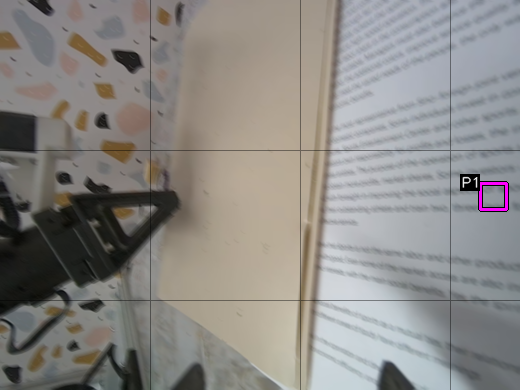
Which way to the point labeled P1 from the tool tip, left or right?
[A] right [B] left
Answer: [A]
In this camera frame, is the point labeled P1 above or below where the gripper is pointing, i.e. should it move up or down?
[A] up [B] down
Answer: [A]
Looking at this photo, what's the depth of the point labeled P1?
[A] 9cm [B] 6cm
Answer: [A]
